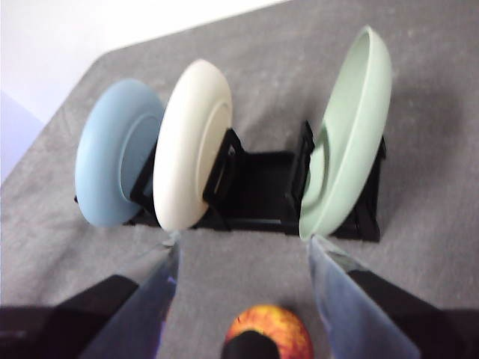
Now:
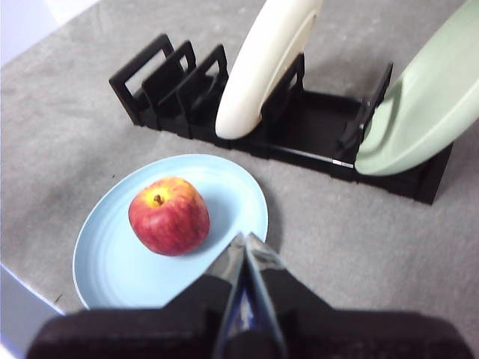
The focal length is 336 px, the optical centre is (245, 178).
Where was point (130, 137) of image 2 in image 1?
[111, 239]
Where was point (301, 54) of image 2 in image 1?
[230, 129]
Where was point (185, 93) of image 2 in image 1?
[141, 194]
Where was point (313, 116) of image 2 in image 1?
[262, 174]
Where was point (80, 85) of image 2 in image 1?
[61, 196]
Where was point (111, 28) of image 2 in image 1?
[78, 129]
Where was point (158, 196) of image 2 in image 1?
hidden
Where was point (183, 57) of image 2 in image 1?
hidden
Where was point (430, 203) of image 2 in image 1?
[377, 241]
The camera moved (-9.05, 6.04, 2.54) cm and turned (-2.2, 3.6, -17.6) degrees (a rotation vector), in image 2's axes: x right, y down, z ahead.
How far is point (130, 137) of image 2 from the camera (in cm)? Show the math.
Match in image 1: (111, 239)
Lens distortion: small
With the camera's turn undone = (111, 239) rotated by (2.2, -3.6, 17.6) degrees = (76, 180)
Parallax in x = 76 − 130 = -54 px
Pixels from centre = 76 − 245 = -169 px
Depth = (focal length × move right − pixels from centre × move ahead) ÷ parallax = (336 × (-9.05) − (-169) × 2.54) ÷ (-54) = (-3040.8 − (-429.26)) ÷ (-54) = -2611.54 ÷ (-54) = 48.4 cm
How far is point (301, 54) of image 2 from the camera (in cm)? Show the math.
Match in image 1: (230, 129)
Lens distortion: small
With the camera's turn undone = (230, 129) rotated by (2.2, -3.6, 17.6) degrees = (227, 110)
Parallax in x = 227 − 301 = -74 px
Pixels from centre = 227 − 245 = -18 px
Depth = (focal length × move right − pixels from centre × move ahead) ÷ parallax = (336 × (-9.05) − (-18) × 2.54) ÷ (-74) = (-3040.8 − (-45.72)) ÷ (-74) = -2995.08 ÷ (-74) = 40.5 cm
